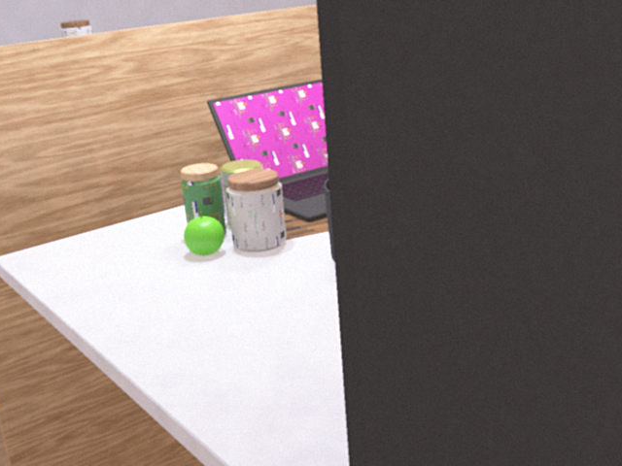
Could you check which is nearer to the camera, the surface at x=298, y=196 or the jar at pixel x=256, y=210?
jar at pixel x=256, y=210
Could you check which is nearer to the camera, the surface at x=349, y=184 or the surface at x=284, y=83?
surface at x=349, y=184
Could you check which is nearer to the camera, the surface at x=297, y=213 or the surface at x=498, y=114?
surface at x=498, y=114
